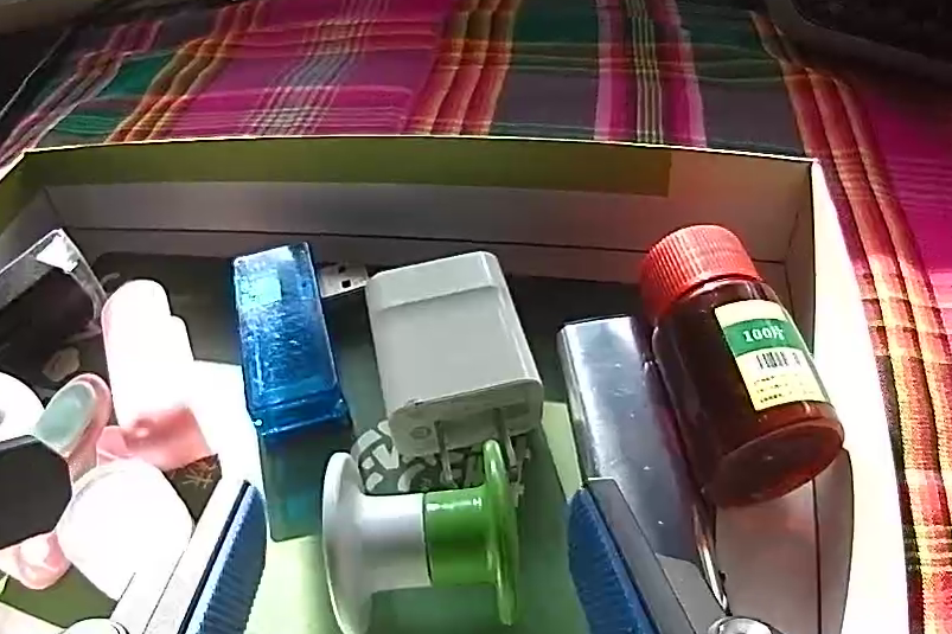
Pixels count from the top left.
Looking at the image, the red-capped amber bottle is positioned relative to the shallow box located at [416, 165] in this vertical direction: down.
To reach the white charger, the blue translucent case located at [286, 343] would have to move horizontally in the image, toward the right.
toward the red-capped amber bottle, the camera-relative depth direction for the shallow box located at [416, 165]: closer
The side of the image the shallow box located at [416, 165] must move toward to reach the red-capped amber bottle is the right.
Considering only the image's vertical axis, the way the blue translucent case located at [286, 343] lies from the shallow box located at [416, 165] is down.
